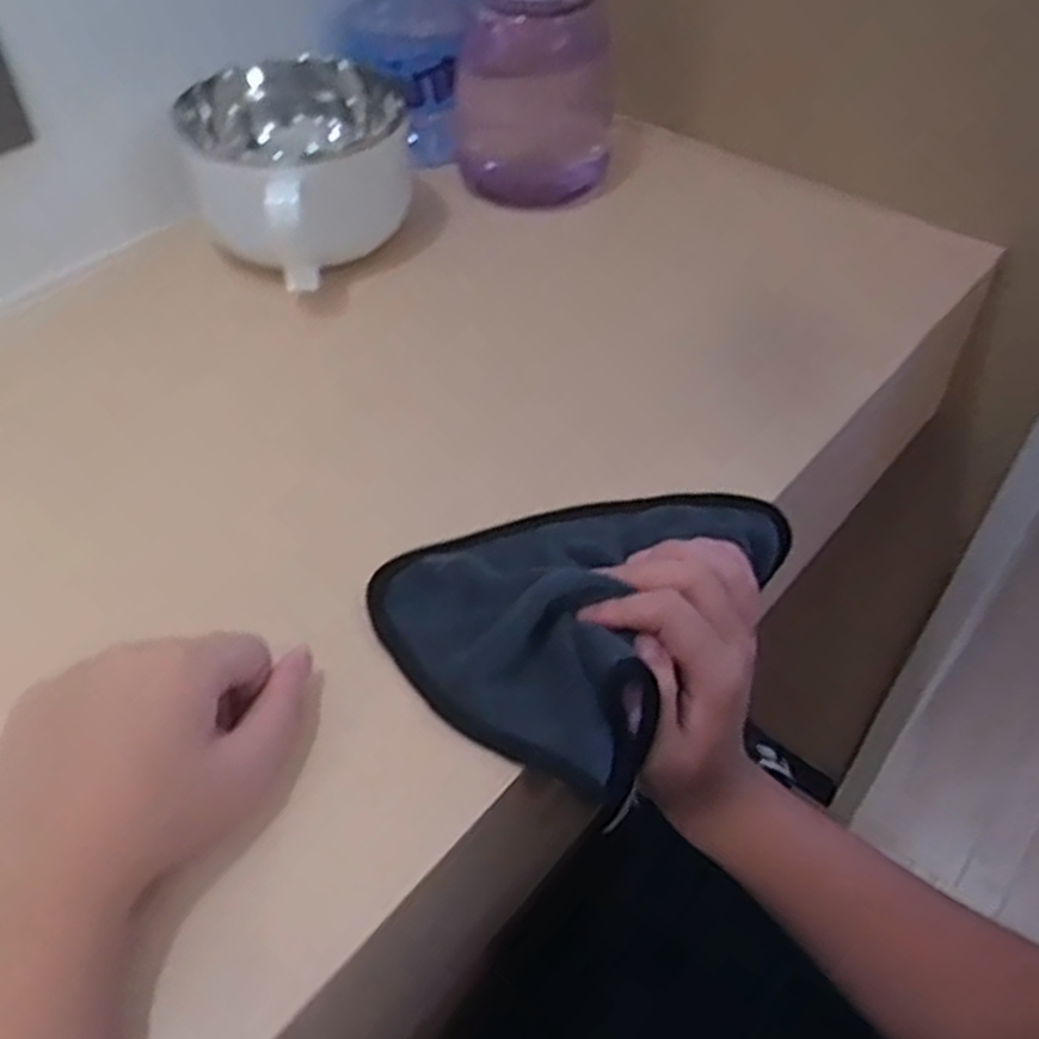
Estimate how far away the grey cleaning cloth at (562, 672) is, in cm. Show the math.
Edges: (767, 501), (580, 795)
Physical span ≈ 17.5 cm
Span in the image = sqrt((767 - 580)^2 + (795 - 501)^2) = 348 px
Focal length ≈ 940 px
Depth = focal length * physical span / span in the image = 940 * 17.5 / 348 = 47.3 cm
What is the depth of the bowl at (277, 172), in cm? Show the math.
Edges: (185, 169), (412, 169)
Physical span ≈ 15.5 cm
Span in the image = 412 - 185 = 227 px
Depth = focal length * physical span / span in the image = 940 * 15.5 / 227 = 64.2 cm
